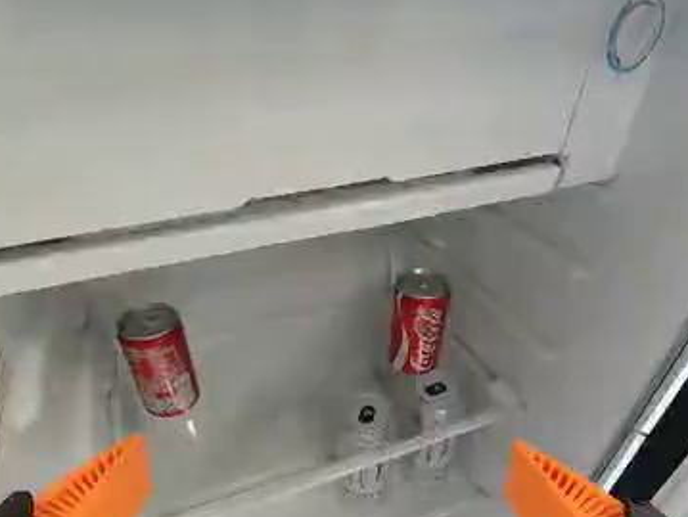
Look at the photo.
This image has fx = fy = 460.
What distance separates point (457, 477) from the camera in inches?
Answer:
21.8
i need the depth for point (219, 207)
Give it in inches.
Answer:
9.0
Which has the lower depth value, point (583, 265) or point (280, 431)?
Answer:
point (583, 265)
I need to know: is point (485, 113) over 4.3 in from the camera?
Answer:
yes
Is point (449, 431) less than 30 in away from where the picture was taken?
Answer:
yes
